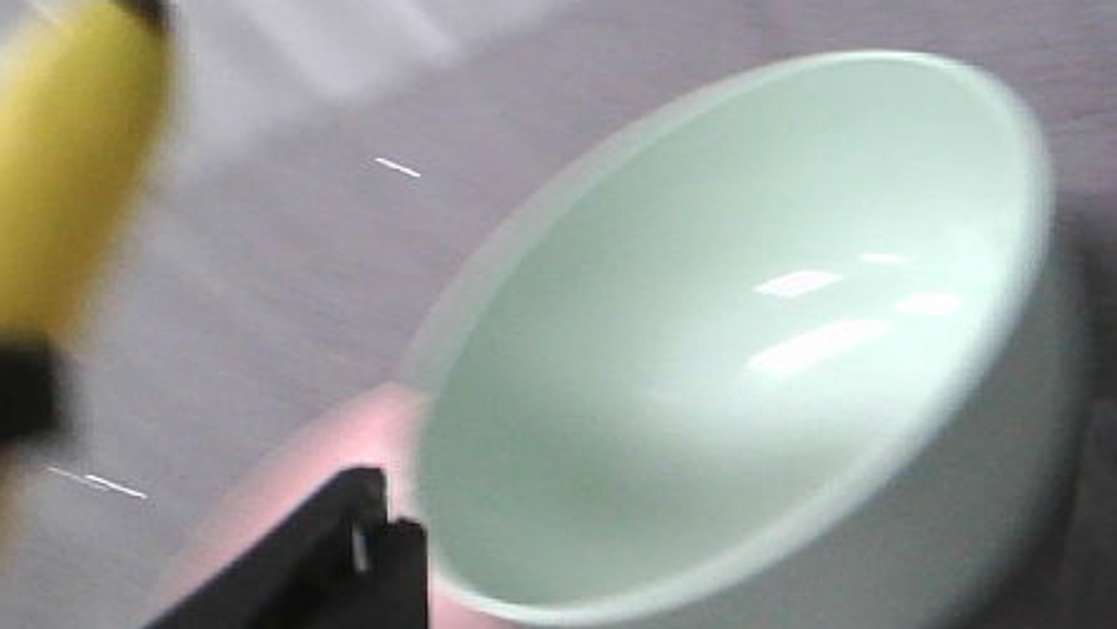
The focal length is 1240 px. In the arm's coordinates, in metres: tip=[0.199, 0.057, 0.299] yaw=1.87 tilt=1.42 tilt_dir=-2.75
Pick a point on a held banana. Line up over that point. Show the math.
Held banana: at (31, 197)
Going straight down, the gripper lands: below the picture
Error right in the picture ≈ -0.145 m
Error up in the picture ≈ 0.139 m
Picture right, in the arm's axes = (cos(yaw), sin(yaw)) = (cos(1.87), sin(1.87)) = (-0.295, 0.956)
Picture up, in the arm's axes = (-sin(yaw), cos(yaw)) = (-0.956, -0.295)
Move = error right × picture right + error up × picture up = -0.145 × (-0.295, 0.956) + 0.139 × (-0.956, -0.295) = (-0.090, -0.180) m
New position = tip + move = (0.199, 0.057) + (-0.090, -0.180) = (0.109, -0.123) m
Length of the move = √((-0.090)² + (-0.180)²) = 0.201 m
Lined up before moving (within 0.02 m)? 0.201 ≥ 0.02, so no
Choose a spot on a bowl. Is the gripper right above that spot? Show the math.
Bowl: at (748, 361)
Going straight down, the gripper lands: below the picture
Error right in the picture ≈ -0.089 m
Error up in the picture ≈ 0.254 m
Picture right, in the arm's axes = (cos(yaw), sin(yaw)) = (cos(1.87), sin(1.87)) = (-0.295, 0.956)
Picture up, in the arm's axes = (-sin(yaw), cos(yaw)) = (-0.956, -0.295)
Move = error right × picture right + error up × picture up = -0.089 × (-0.295, 0.956) + 0.254 × (-0.956, -0.295) = (-0.217, -0.160) m
New position = tip + move = (0.199, 0.057) + (-0.217, -0.160) = (-0.018, -0.103) m
Length of the move = √((-0.217)² + (-0.160)²) = 0.270 m
Lined up (within 0.02 m)? 0.270 ≥ 0.02, so no
